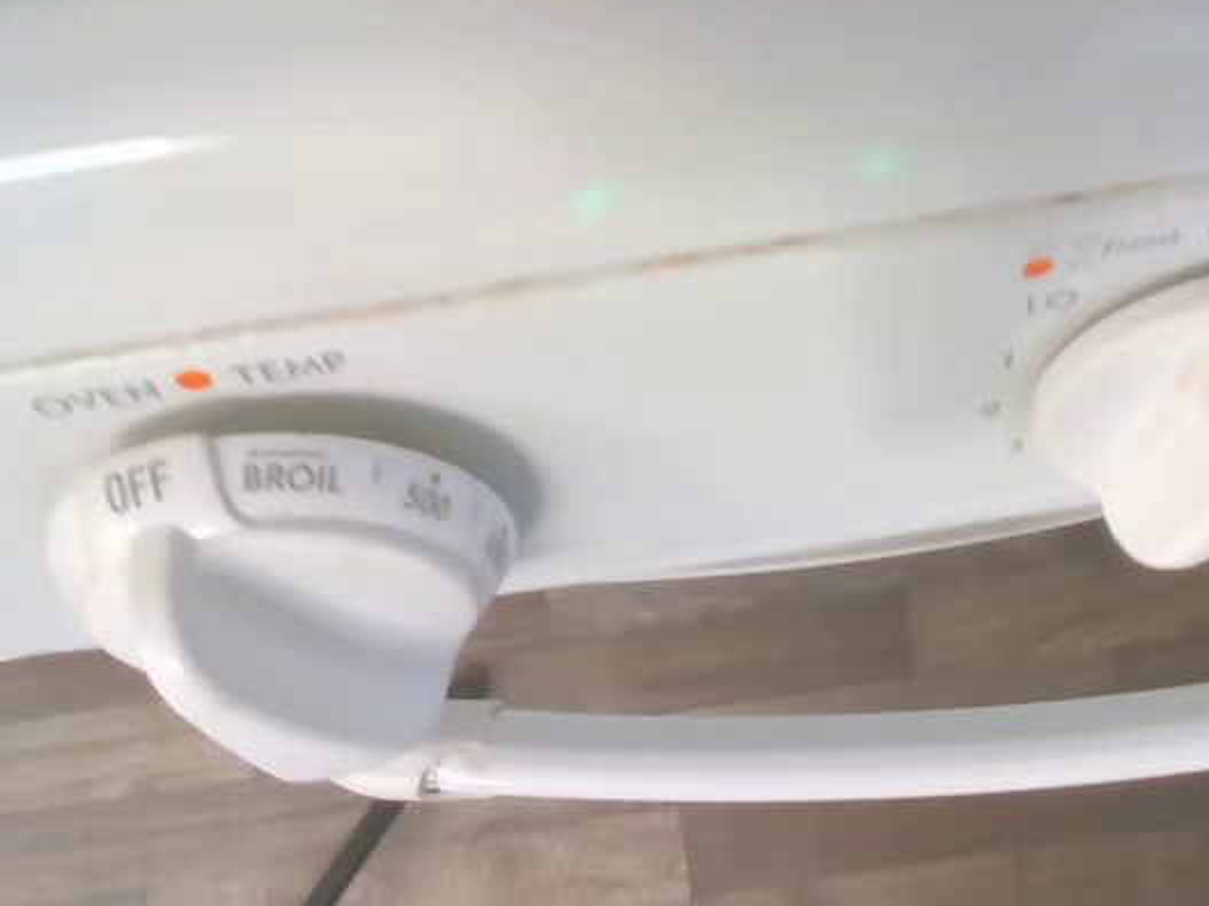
Is there an oven knob in this image? Answer: Yep
